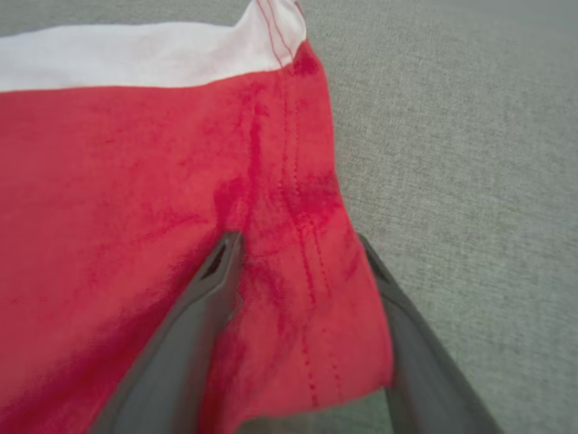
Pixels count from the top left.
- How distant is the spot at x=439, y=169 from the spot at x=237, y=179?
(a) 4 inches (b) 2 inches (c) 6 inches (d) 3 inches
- (d)
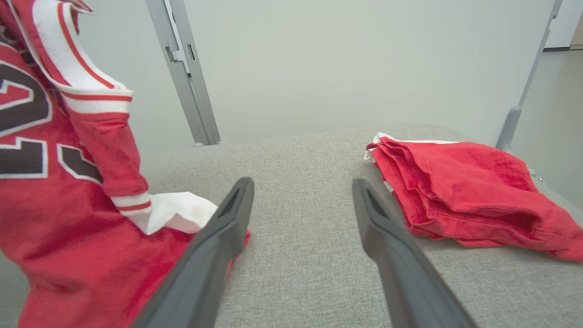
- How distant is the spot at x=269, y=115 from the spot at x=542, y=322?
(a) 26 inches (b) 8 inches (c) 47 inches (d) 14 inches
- (a)
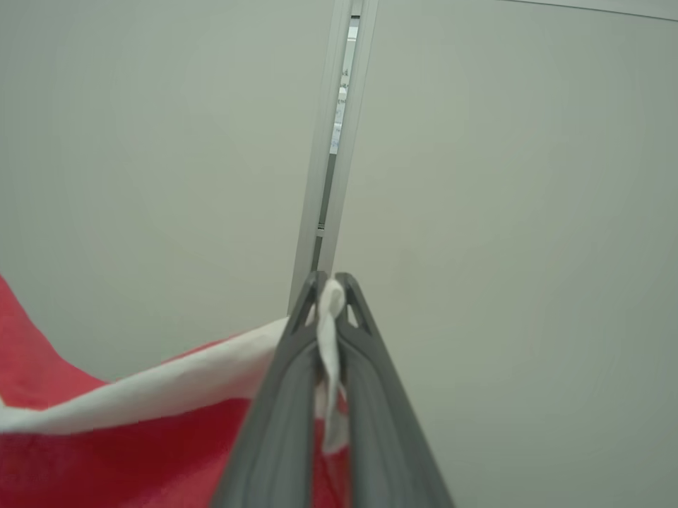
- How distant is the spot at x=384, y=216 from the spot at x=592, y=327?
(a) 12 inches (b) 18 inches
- (b)
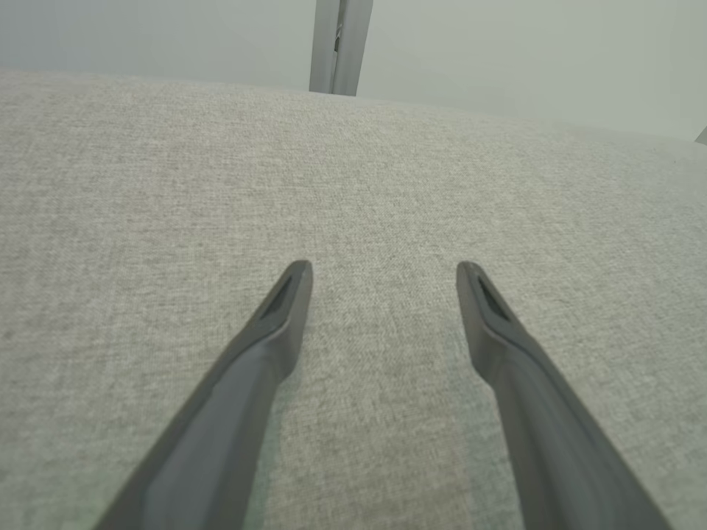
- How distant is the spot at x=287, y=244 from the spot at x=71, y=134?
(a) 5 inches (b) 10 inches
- (a)
